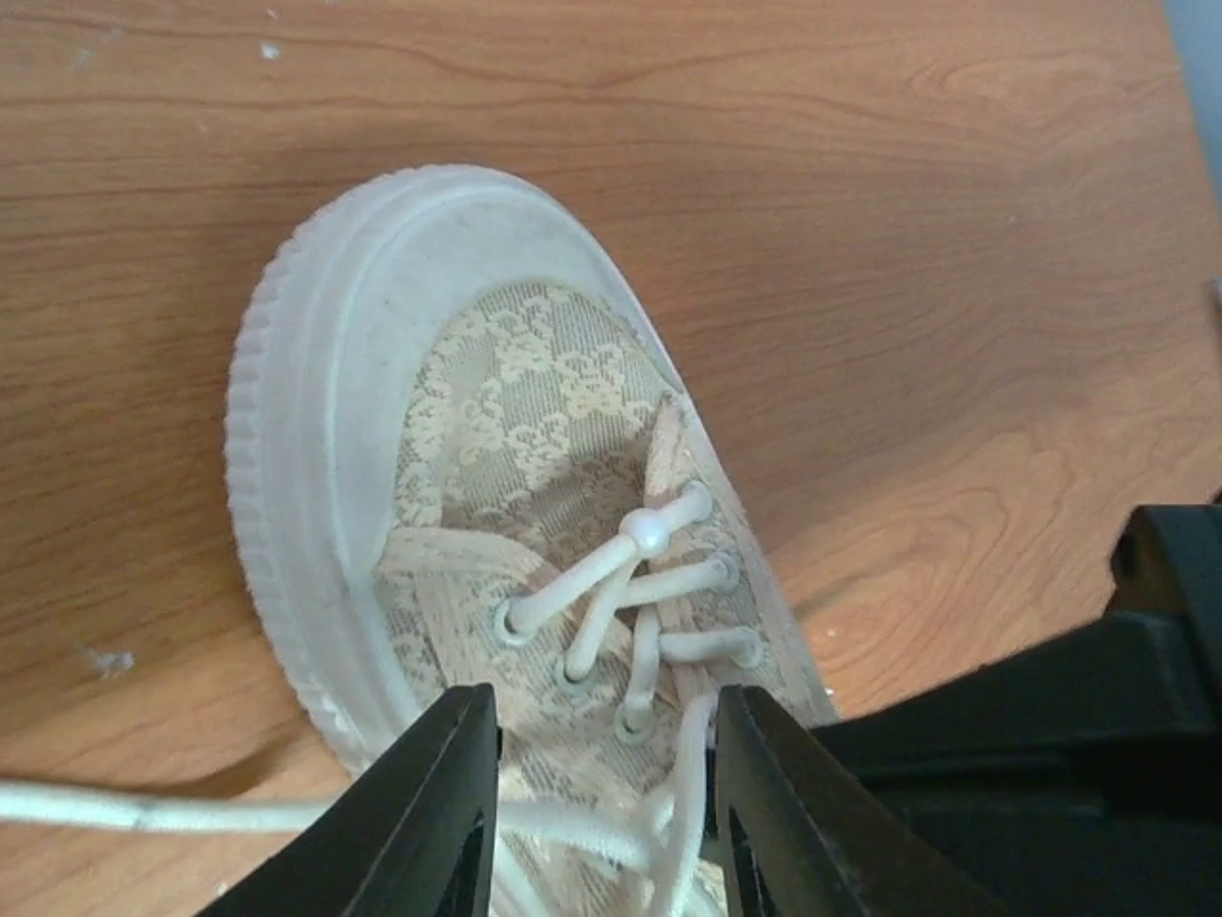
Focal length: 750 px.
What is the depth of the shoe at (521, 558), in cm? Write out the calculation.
Physical size ≈ 9.7 cm
Edge pixels: (286, 670), (719, 465)
Size in pixels = sqrt((719 - 286)^2 + (670 - 465)^2) = 479 px
Distance = focal length * physical size / size in pixels = 750 * 9.7 / 479 = 15.2 cm
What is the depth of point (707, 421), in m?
0.228
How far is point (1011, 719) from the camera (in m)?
0.106
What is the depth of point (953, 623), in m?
0.280
